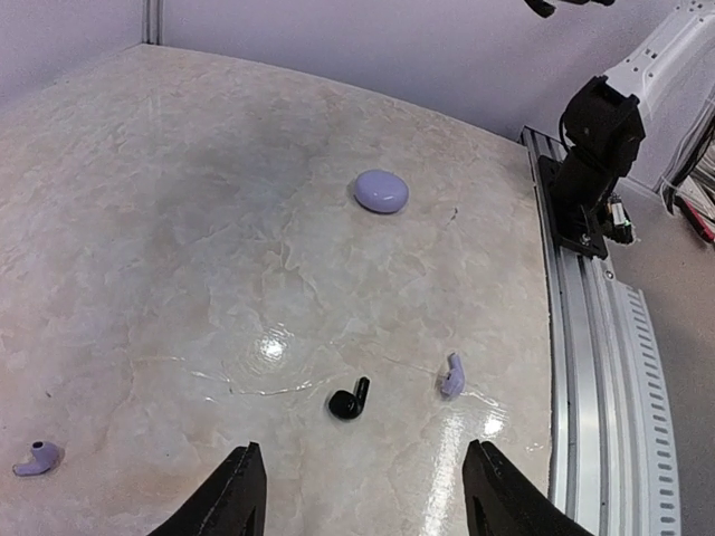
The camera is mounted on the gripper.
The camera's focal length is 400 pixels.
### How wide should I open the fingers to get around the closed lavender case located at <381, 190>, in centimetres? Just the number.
5.0

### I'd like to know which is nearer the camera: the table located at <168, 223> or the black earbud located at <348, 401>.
black earbud

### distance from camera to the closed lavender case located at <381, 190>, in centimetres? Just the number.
33.7

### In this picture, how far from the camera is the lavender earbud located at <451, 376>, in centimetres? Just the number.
23.4

